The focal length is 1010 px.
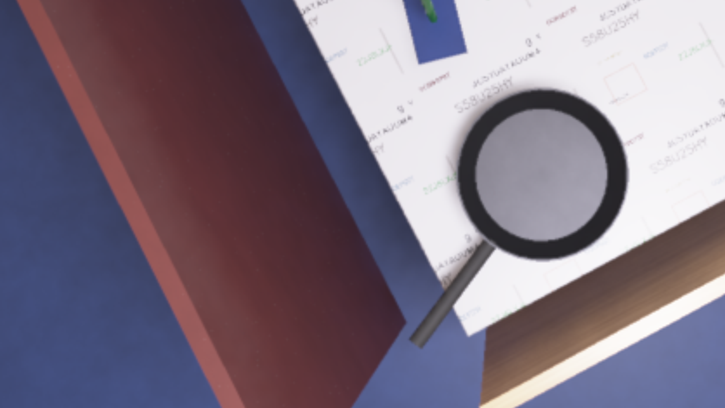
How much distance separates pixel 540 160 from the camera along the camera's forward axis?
141.3cm

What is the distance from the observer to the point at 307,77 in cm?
231.7

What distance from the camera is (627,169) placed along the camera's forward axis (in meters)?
1.358

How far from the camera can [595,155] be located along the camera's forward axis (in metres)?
1.403

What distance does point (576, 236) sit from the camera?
4.582ft

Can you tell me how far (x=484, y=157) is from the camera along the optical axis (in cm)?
142.4

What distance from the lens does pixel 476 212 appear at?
140.4cm

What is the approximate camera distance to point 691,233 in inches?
66.27

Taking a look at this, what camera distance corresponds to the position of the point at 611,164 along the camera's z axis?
138.9 cm
